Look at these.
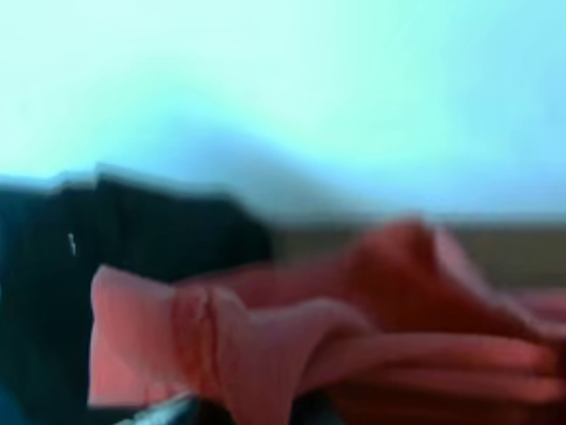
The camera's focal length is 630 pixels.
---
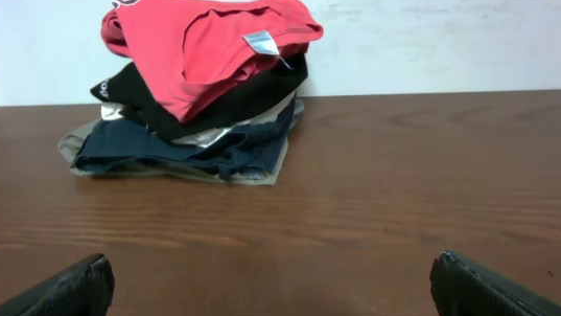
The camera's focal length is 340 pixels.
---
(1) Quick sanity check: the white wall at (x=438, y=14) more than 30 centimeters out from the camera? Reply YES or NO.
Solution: YES.
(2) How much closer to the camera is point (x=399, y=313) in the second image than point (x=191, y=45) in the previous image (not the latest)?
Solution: 24.2 centimeters.
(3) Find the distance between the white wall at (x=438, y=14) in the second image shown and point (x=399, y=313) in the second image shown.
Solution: Approximately 47.9 centimeters.
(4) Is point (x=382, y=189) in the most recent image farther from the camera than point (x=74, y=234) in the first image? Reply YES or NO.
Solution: NO.
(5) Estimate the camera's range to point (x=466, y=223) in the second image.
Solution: Approximately 34.4 centimeters.
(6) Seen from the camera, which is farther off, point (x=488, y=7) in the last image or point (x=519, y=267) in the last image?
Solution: Point (x=488, y=7) in the last image.
